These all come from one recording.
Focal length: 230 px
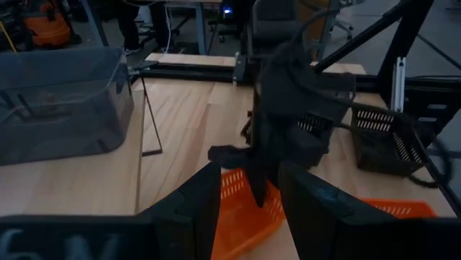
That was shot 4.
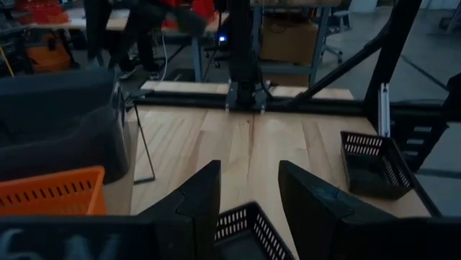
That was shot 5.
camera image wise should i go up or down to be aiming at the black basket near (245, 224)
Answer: down
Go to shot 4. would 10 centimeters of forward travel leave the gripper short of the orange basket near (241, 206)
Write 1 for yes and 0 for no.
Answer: 1
